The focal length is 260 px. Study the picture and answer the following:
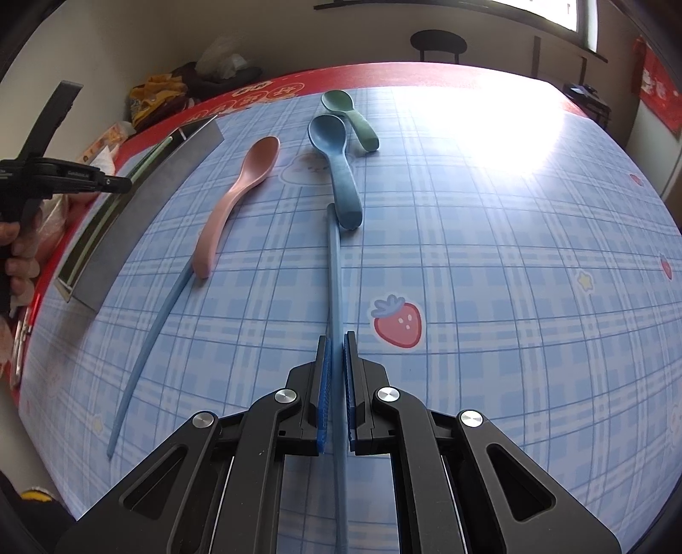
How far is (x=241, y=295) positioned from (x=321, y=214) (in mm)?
78

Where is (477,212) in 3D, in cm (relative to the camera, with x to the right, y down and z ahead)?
(9.8, -4.9, 15.8)

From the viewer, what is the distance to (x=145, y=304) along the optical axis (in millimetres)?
171

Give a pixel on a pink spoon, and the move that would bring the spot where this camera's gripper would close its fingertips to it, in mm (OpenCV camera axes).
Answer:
[238, 191], offset (-77, -108, 59)

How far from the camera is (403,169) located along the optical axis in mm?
193

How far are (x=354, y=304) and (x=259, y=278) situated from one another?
0.063m

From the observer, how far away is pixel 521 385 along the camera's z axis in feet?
0.327

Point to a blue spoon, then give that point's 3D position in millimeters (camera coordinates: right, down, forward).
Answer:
(336, 166), at (1, -86, 181)

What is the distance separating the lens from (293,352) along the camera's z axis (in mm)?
133

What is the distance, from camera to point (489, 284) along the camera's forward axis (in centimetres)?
13.1

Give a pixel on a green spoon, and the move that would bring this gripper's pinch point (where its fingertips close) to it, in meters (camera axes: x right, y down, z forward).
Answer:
[352,117], offset (0.015, -0.198, 0.091)

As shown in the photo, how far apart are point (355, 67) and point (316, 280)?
0.513 meters

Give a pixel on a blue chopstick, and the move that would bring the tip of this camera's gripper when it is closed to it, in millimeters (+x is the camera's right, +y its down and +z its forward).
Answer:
(333, 264), offset (-3, -48, 25)

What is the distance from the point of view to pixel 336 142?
210mm

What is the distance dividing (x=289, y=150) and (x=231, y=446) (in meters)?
0.255

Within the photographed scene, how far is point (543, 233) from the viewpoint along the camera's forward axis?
140 millimetres

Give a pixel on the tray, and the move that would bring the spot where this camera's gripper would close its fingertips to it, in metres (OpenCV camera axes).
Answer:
(141, 205), offset (-0.202, -0.117, 0.080)

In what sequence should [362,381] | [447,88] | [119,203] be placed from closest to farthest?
[362,381]
[119,203]
[447,88]

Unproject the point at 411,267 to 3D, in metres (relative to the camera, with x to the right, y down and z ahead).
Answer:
(0.043, -0.009, 0.146)

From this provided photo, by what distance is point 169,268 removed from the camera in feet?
0.607

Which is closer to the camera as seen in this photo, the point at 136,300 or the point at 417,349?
the point at 417,349

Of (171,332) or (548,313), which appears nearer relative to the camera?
(548,313)
